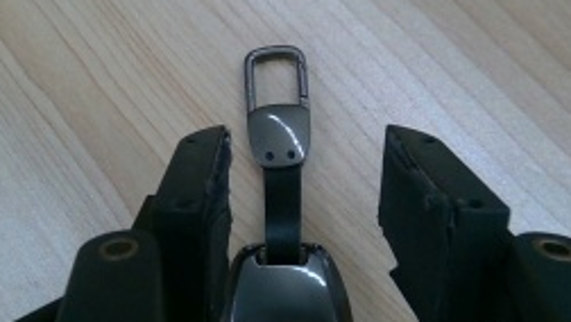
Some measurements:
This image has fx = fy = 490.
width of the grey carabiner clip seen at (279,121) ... 2.0 cm.
